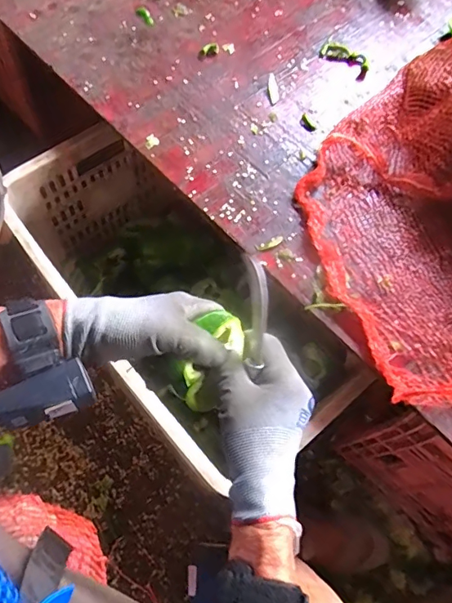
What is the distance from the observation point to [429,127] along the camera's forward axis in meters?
0.572

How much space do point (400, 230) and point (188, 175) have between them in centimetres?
26.4

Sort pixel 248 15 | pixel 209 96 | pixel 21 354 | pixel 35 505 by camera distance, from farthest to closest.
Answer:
1. pixel 248 15
2. pixel 209 96
3. pixel 35 505
4. pixel 21 354

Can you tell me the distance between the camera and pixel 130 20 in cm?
68.4

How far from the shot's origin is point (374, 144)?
598 millimetres

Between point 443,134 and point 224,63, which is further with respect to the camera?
point 224,63

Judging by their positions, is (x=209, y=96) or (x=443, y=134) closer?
(x=443, y=134)

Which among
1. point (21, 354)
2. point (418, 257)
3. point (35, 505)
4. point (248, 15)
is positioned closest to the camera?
point (21, 354)

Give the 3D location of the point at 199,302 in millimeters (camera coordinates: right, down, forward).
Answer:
(-23, 1, 414)

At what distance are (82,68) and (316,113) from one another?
0.326 metres

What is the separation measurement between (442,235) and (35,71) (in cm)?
81.4

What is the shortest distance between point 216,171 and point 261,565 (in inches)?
16.93

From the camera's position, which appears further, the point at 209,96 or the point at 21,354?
the point at 209,96

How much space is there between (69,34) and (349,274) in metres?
0.521

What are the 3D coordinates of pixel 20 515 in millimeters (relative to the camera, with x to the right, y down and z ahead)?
(-202, 211, 458)

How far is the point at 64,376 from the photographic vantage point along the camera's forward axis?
0.348 meters

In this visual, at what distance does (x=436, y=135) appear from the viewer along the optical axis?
1.865 ft

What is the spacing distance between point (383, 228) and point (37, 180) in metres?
0.475

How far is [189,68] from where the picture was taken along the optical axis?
25.70 inches

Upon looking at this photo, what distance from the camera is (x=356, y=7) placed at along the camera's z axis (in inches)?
29.14

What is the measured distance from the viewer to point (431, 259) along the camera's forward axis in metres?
0.565

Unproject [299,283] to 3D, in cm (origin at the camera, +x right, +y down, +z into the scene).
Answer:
(8.1, -2.0, 53.4)

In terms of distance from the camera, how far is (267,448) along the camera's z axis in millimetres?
364
